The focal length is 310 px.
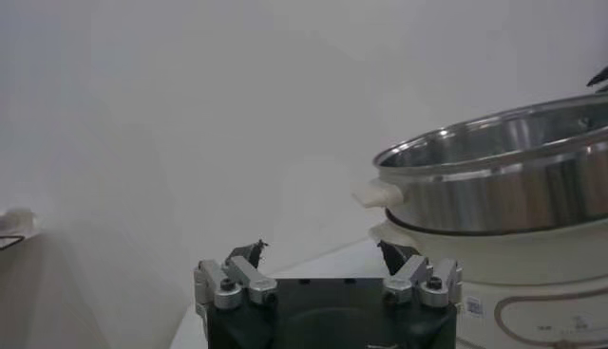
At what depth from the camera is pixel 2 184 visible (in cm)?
56.5

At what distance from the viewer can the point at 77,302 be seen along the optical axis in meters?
0.624

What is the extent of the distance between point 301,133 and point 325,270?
28.6cm

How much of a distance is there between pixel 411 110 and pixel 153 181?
22.18 inches

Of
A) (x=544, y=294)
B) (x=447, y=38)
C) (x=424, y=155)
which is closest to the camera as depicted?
(x=544, y=294)

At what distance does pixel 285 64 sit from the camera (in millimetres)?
626

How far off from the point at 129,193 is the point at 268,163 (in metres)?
0.277

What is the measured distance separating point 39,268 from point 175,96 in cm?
42.7

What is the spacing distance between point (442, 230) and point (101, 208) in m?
0.608

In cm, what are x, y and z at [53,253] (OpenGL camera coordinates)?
(-48.9, -15.1, -60.0)

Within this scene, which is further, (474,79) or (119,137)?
(474,79)

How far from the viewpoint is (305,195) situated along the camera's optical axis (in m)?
0.678

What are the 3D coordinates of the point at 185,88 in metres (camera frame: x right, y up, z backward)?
(-0.230, 0.167, -0.597)

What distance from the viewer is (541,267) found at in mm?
274

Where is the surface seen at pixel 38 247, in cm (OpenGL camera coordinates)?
(-51.2, -13.7, -59.3)

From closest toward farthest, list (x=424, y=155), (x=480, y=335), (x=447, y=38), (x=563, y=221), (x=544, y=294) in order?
(x=563, y=221)
(x=544, y=294)
(x=480, y=335)
(x=424, y=155)
(x=447, y=38)

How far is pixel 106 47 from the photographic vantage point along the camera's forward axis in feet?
1.838

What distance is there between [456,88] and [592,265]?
52.6cm

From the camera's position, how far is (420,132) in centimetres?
70.5

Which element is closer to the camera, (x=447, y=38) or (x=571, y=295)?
(x=571, y=295)

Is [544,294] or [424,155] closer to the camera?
[544,294]

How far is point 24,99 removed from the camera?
54.9cm

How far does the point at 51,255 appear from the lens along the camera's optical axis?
0.600 m
